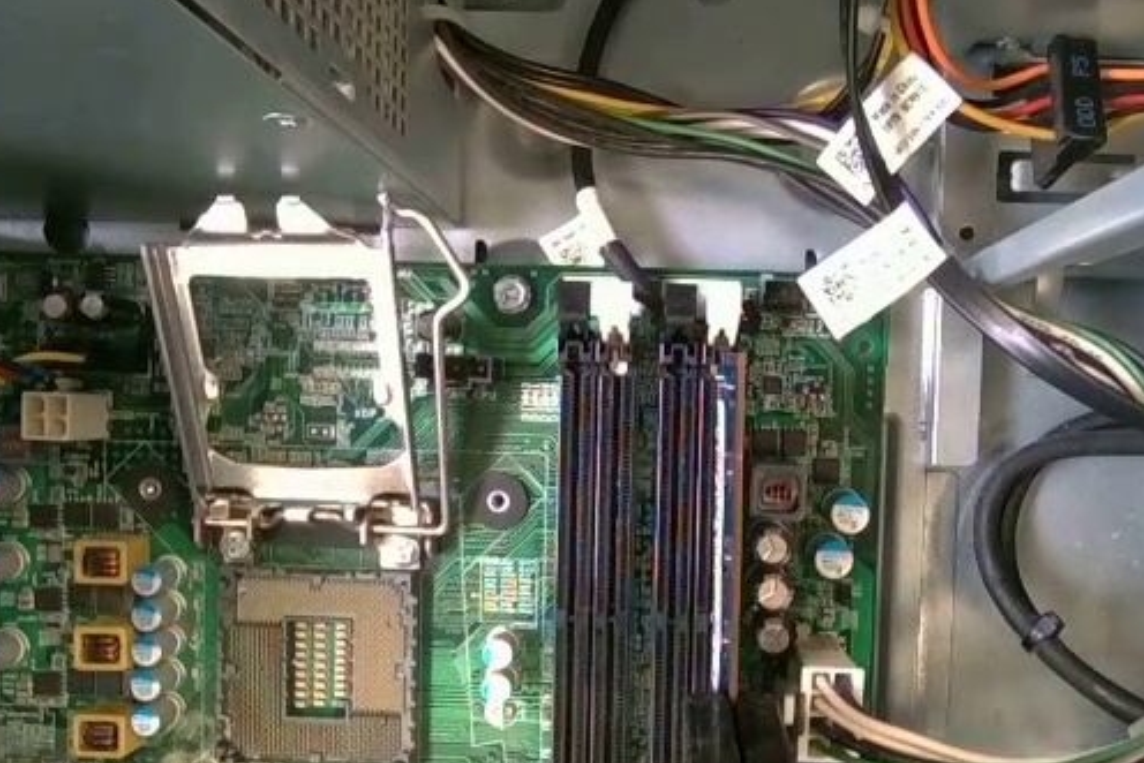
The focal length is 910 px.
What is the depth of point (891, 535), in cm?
20.2
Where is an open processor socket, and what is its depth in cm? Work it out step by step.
Location: (312, 665)
Edges: (227, 668), (414, 668)
Apparent size = 414 - 227 = 187 px
Physical size ≈ 4.0 cm
Distance from the camera = focal length × physical size / apparent size = 910 × 4.0 / 187 = 19.5 cm
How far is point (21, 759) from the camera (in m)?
0.197
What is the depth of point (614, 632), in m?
0.188
